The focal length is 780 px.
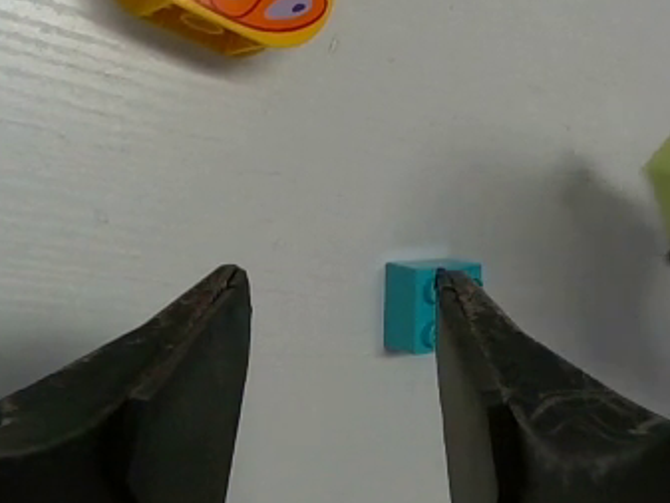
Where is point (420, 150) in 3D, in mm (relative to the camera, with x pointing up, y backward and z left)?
(39, -296, -33)

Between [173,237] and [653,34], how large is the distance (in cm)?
25.6

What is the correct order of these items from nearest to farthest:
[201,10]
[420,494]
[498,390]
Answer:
1. [498,390]
2. [201,10]
3. [420,494]

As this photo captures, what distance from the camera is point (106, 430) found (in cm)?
7.6

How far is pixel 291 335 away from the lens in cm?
27.5

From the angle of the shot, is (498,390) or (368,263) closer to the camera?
(498,390)

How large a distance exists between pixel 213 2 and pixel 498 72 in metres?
0.142

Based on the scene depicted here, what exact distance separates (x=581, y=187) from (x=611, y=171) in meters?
0.022

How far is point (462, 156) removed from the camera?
1.009ft

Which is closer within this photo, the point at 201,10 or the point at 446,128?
the point at 201,10

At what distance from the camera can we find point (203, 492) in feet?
0.376

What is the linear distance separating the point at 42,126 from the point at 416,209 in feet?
0.454

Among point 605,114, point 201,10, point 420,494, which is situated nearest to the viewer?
point 201,10

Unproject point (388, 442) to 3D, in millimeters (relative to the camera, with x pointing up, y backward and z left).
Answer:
(-72, -303, -21)

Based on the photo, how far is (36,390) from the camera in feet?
0.296

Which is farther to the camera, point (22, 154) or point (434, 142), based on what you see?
point (434, 142)

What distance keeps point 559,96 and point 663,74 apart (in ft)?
0.247

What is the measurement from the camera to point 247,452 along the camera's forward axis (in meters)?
0.271

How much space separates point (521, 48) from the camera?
319 mm

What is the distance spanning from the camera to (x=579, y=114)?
0.342 metres

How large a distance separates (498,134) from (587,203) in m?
0.065

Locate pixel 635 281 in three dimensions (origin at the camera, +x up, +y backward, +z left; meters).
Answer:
(-0.014, -0.374, -0.146)

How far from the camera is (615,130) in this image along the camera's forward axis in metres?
0.356
